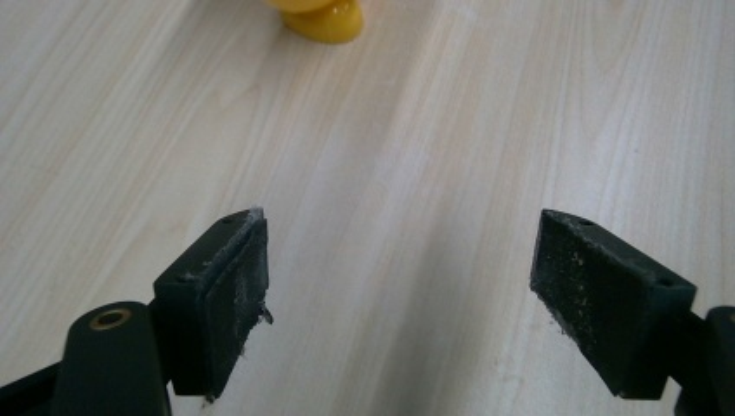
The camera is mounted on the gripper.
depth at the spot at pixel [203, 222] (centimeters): 17.9
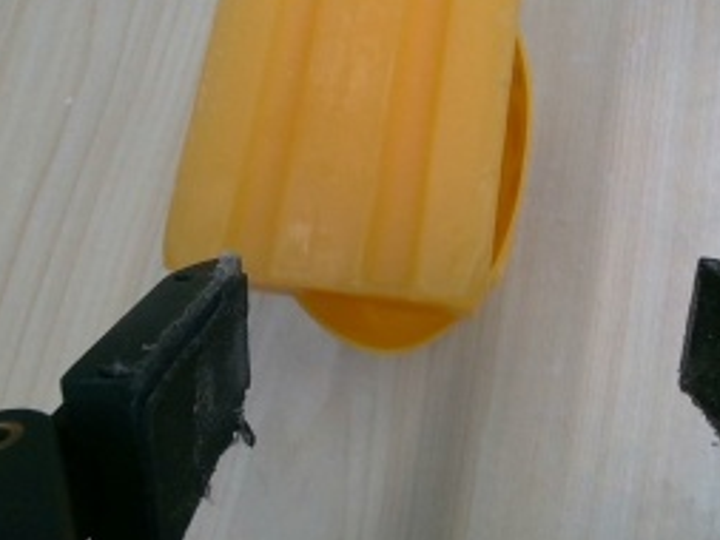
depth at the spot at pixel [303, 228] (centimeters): 13.1
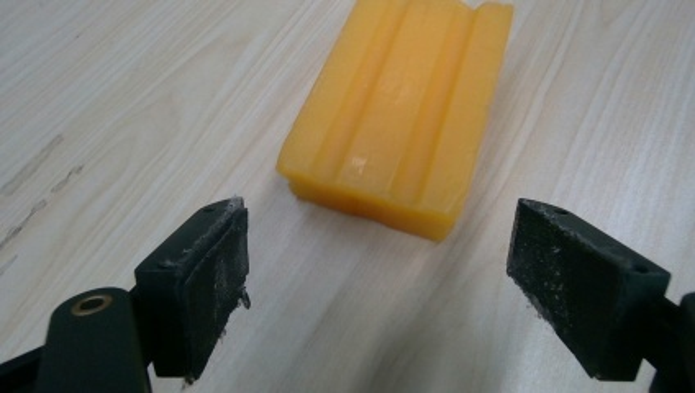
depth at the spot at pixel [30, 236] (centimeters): 16.9
